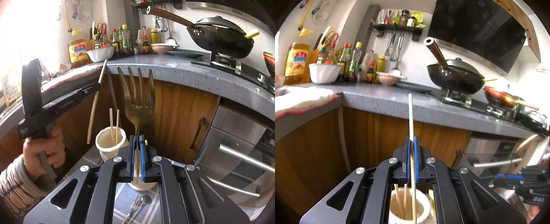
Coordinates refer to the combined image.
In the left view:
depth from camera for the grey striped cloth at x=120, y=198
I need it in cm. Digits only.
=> 24.7
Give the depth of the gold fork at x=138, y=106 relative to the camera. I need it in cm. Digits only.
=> 14.4
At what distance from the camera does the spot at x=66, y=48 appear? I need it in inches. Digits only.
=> 24.4
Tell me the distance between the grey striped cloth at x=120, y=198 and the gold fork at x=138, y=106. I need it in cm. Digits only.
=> 29.5
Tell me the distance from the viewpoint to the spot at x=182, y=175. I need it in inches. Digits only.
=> 2.5
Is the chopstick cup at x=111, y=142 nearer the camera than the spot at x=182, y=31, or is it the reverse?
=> chopstick cup at x=111, y=142
